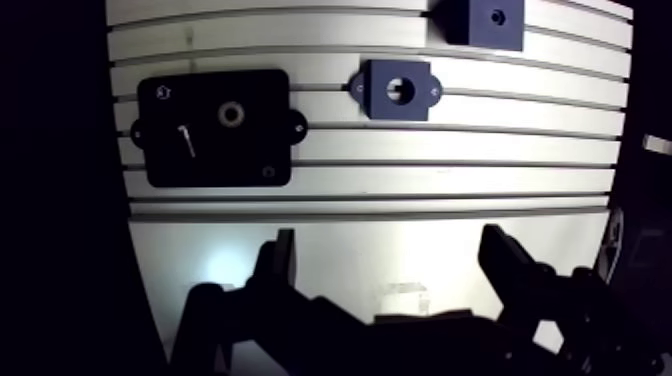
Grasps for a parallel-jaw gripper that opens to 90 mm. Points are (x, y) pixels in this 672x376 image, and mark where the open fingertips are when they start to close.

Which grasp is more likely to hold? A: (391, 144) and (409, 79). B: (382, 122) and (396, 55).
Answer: B

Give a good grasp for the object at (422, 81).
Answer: [[396, 123], [398, 54]]

